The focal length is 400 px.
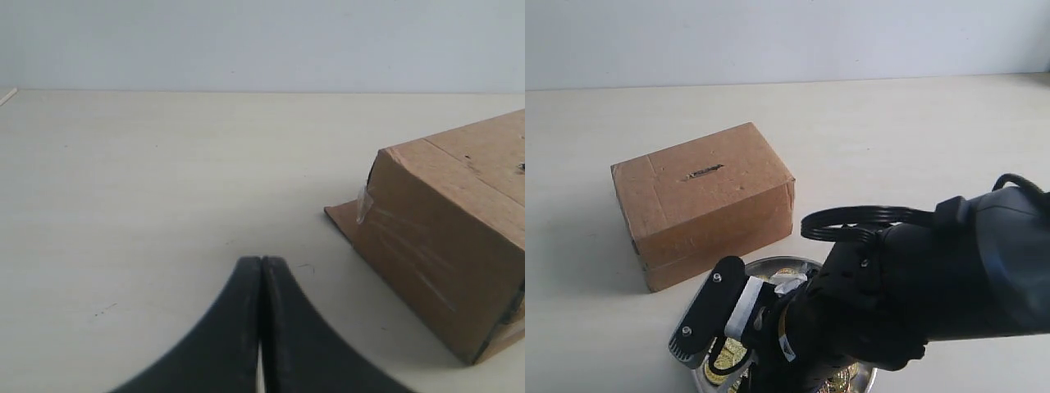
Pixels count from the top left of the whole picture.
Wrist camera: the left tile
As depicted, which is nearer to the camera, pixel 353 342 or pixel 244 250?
pixel 353 342

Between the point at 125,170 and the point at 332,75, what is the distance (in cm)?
37.4

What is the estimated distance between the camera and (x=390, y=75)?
2.206ft

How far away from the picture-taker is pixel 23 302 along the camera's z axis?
0.327 m

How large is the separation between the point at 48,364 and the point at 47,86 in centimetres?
52.4

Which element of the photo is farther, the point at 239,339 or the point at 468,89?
the point at 468,89

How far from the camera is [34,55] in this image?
641mm

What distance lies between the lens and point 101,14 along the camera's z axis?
23.73 inches

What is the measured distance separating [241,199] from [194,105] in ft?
0.831

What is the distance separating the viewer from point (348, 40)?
63.5 cm

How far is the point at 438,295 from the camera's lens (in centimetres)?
29.5

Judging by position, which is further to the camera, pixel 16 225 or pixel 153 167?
pixel 153 167

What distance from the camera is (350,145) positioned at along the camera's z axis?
53.8cm

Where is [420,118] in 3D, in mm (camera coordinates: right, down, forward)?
(238, -90, 609)

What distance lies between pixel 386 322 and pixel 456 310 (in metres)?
0.053

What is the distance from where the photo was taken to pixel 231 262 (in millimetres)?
363

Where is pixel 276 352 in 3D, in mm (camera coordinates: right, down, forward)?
(3, 31, 72)
